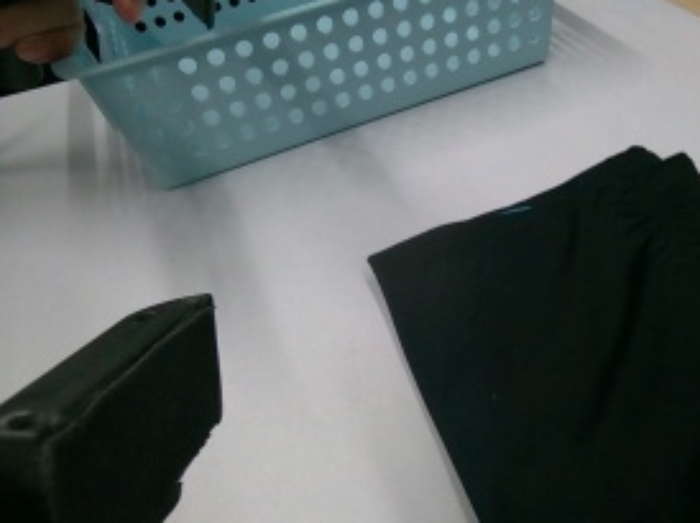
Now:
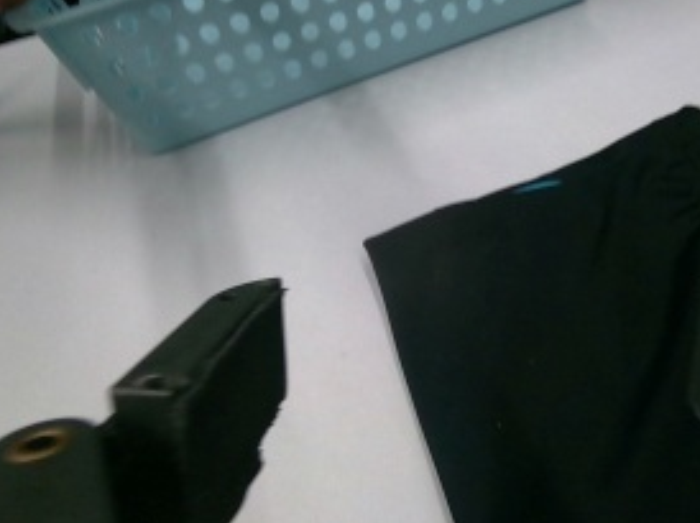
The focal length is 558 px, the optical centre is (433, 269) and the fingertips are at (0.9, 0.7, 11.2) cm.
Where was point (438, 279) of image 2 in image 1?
[434, 285]
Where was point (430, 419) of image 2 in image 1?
[434, 399]
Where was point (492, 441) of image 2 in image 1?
[489, 412]
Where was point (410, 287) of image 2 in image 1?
[409, 293]
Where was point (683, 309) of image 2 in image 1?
[638, 303]
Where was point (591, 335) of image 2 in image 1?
[564, 326]
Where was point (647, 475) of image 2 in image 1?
[614, 433]
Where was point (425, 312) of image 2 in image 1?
[424, 313]
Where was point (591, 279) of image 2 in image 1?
[562, 282]
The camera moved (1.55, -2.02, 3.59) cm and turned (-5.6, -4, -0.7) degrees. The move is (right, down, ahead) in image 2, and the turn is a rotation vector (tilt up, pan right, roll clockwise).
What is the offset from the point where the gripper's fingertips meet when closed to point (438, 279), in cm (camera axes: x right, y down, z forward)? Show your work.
Same point in image 1: (434, 285)
Lens distortion: small
Without the rotation = (434, 285) rotated by (5.6, 4, 0.7) degrees = (473, 231)
Shift in y = 231 - 279 = -48 px
Pixels from centre = 231 - 269 = -38 px
Depth = (focal length × move down - pixels from centre × move ahead) / shift = (558 × (-2.02) - (-38) × 3.59) / (-48) = (-1127.16 - (-136.42)) / (-48) = -990.74 / (-48) = 20.6 cm
Right of the camera = (x - centre x) × depth / focal length = (438 - 433) × 20.6 / 558 = 0.2 cm
Down from the camera = (y - centre y) × depth / focal length = (279 - 269) × 20.6 / 558 = 0.4 cm
Offset = (right, down, depth) - fingertips = (0.2, 0.4, 20.6) - (0.9, 0.7, 11.2) = (-0.7, -0.3, 9.4) cm
Is that point where the fingertips would close? no
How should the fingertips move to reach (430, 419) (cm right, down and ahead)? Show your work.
Same point in image 1: (434, 399)
Lens distortion: small
Without the rotation = (434, 399) rotated by (5.6, 4, 0.7) degrees = (471, 343)
Shift in y = 343 - 419 = -76 px
Pixels from centre = 343 - 269 = 74 px
Depth = (focal length × move down - pixels from centre × move ahead) / shift = (558 × (-2.02) - 74 × 3.59) / (-76) = (-1127.16 - 265.66) / (-76) = -1392.82 / (-76) = 18.3 cm
Right of the camera = (x - centre x) × depth / focal length = (430 - 433) × 18.3 / 558 = -0.1 cm
Down from the camera = (y - centre y) × depth / focal length = (419 - 269) × 18.3 / 558 = 4.9 cm
Offset = (right, down, depth) - fingertips = (-0.1, 4.9, 18.3) - (0.9, 0.7, 11.2) = (-1.0, 4.2, 7.1) cm
Is that point where the fingertips would close? no
